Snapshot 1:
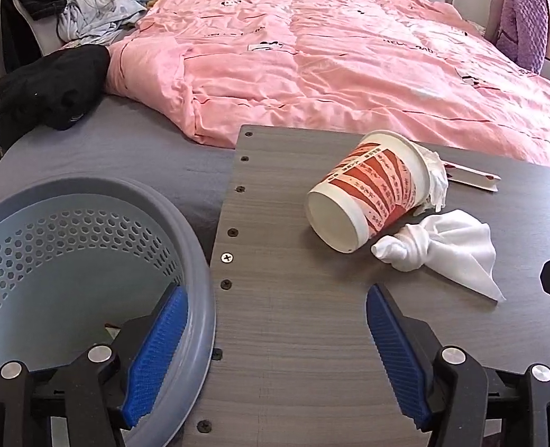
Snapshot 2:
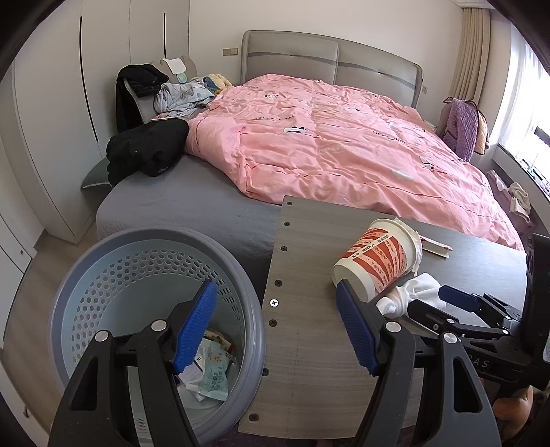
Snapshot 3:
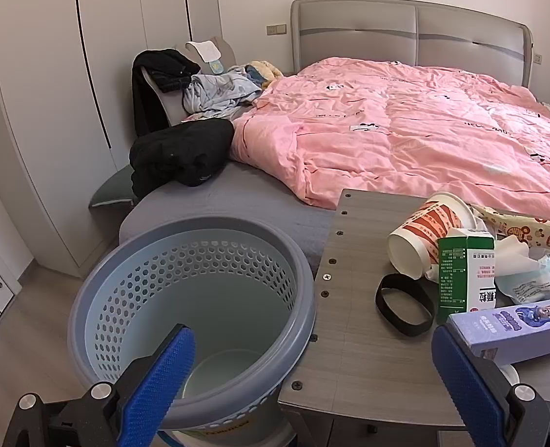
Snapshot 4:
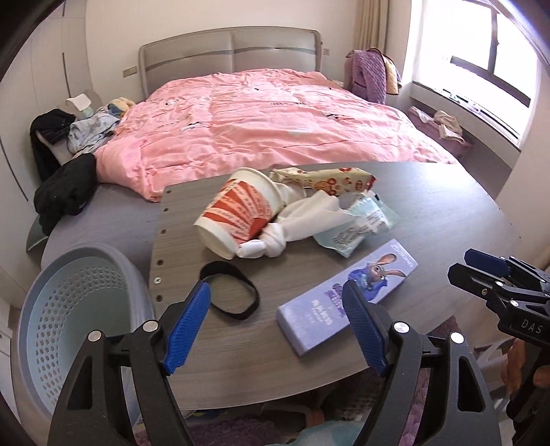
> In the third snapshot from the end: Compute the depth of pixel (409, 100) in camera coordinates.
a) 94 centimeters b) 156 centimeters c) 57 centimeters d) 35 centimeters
b
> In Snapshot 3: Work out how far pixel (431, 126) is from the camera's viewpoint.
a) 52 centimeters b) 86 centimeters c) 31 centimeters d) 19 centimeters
b
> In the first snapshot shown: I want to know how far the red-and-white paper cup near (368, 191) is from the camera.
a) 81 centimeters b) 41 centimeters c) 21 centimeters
c
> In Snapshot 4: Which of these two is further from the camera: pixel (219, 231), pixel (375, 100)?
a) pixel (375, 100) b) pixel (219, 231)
a
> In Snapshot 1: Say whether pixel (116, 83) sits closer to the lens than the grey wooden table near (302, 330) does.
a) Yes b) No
b
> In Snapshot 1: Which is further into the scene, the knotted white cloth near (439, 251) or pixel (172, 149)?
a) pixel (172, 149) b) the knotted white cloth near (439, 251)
a
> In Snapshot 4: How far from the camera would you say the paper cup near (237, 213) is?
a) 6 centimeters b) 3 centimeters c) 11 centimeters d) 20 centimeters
d
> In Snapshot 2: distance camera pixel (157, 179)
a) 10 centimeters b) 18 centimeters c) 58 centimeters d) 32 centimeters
c
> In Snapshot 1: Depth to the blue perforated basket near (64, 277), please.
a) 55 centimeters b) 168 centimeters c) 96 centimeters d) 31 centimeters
d
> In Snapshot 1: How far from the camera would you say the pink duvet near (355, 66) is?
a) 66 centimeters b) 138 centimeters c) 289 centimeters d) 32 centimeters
a
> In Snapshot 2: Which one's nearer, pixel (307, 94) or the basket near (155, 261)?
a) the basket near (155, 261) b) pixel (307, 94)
a
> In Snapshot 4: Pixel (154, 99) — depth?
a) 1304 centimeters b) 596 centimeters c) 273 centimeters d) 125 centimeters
d
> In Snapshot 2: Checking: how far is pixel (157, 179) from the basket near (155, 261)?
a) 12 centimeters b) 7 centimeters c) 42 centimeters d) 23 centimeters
c
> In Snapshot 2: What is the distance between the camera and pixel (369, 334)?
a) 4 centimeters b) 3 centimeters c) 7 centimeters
c
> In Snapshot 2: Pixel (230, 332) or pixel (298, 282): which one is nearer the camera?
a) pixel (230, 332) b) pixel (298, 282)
b
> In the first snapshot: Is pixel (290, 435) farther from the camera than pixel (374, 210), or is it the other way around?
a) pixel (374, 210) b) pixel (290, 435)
a
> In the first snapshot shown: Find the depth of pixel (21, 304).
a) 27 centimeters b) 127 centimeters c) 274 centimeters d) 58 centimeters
a
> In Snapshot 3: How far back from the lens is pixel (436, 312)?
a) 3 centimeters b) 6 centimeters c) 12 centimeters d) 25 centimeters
d
